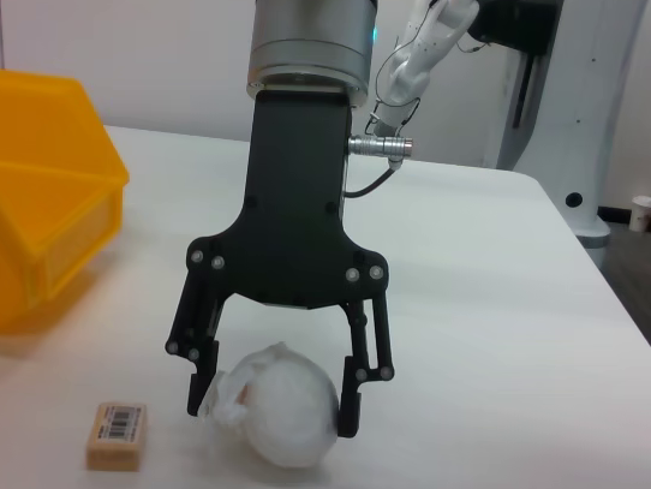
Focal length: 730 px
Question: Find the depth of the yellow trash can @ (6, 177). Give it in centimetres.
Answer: The yellow trash can @ (6, 177) sits about 50 centimetres away.

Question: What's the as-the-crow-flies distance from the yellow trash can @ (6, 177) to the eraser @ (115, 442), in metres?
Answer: I get 0.25 metres.

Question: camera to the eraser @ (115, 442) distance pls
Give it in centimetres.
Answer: That's 32 centimetres.

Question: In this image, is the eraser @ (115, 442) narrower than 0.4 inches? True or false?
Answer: false

